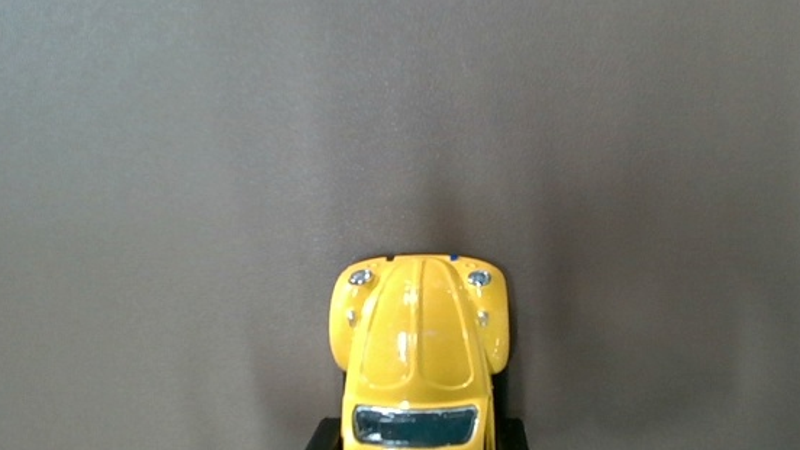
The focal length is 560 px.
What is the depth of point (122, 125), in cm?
15.9
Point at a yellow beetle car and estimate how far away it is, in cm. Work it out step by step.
Location: (418, 440)
Endpoints: (342, 415), (493, 415)
Size in the image = 493 - 342 = 151 px
True size ≈ 3.7 cm
Depth = focal length * true size / size in the image = 560 * 3.7 / 151 = 13.7 cm
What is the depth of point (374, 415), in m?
0.133
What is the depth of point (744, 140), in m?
0.154
